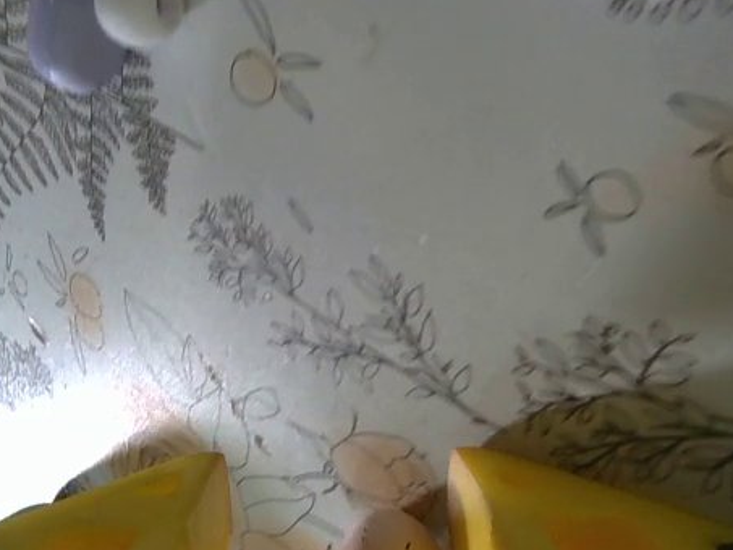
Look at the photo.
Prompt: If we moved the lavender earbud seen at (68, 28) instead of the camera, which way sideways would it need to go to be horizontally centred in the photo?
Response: right

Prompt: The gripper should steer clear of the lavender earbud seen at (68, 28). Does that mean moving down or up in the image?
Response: down

